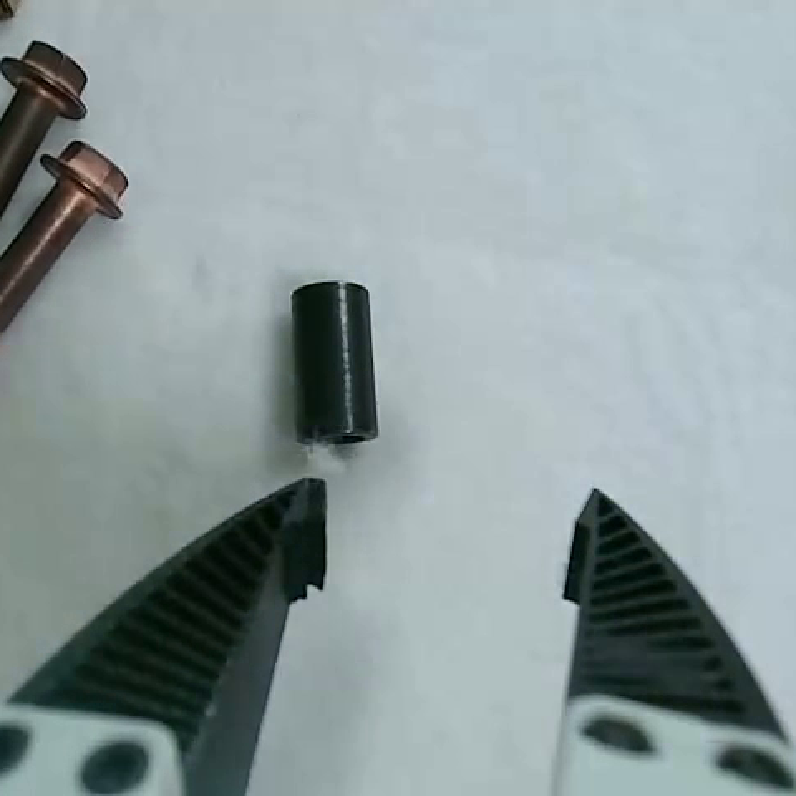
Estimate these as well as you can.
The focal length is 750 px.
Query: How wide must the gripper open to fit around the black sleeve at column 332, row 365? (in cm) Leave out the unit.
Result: 1.7
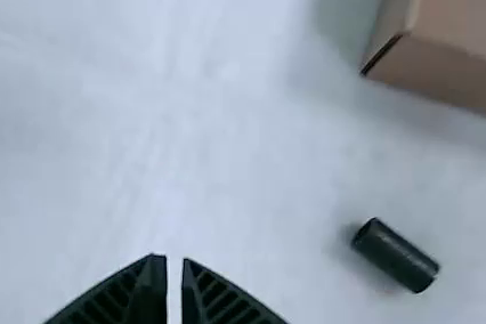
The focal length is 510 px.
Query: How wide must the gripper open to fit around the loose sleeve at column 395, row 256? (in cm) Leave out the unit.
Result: 1.7
